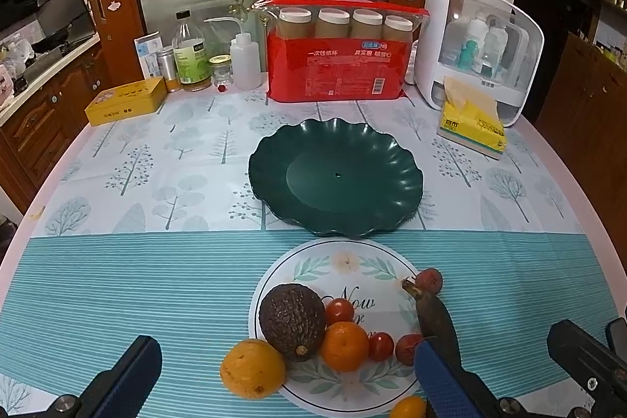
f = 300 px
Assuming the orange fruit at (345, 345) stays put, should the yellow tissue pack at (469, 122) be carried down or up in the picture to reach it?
Down
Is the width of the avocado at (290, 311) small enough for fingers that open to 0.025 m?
No
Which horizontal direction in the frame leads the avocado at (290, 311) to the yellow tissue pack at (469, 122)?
Right
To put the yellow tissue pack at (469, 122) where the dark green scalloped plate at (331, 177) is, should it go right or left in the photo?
Left
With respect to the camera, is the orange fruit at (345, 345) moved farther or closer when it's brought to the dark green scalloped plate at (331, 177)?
Farther
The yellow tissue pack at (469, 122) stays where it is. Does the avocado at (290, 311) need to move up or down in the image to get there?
Up
